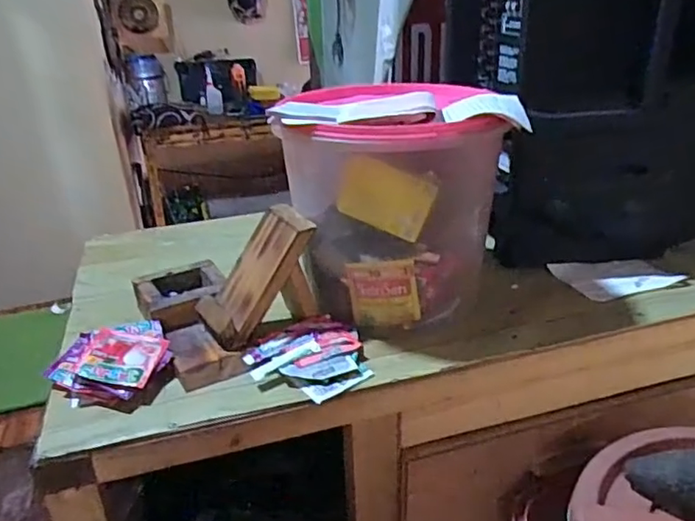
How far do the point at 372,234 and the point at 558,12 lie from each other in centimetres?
31.8

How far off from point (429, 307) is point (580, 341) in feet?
0.541

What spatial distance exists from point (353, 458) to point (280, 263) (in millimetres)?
217

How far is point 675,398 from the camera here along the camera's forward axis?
706mm

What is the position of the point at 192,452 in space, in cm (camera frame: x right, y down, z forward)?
(-14.4, 17.8, 54.9)

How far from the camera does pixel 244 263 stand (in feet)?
2.144

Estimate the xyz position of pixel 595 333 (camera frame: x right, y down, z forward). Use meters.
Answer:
(0.271, 0.080, 0.647)

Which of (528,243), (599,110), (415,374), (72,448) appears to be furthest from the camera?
(528,243)

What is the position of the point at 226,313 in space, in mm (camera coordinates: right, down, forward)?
(-127, 56, 619)

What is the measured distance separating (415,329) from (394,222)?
0.131 meters

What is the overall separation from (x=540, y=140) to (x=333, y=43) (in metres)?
0.854

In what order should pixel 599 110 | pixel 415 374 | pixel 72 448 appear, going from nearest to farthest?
pixel 72 448
pixel 415 374
pixel 599 110

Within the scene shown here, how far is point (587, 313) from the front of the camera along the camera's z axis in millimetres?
686

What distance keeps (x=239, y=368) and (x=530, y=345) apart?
1.000 feet

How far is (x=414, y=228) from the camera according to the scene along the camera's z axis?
60.1 cm

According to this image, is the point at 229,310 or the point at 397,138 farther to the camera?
the point at 229,310

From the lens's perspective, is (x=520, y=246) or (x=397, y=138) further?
(x=520, y=246)

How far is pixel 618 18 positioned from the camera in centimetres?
63.8

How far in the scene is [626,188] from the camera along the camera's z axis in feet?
2.318

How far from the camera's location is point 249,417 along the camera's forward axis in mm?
555

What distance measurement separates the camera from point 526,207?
0.737 meters

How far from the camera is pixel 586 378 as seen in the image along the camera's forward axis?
2.115ft
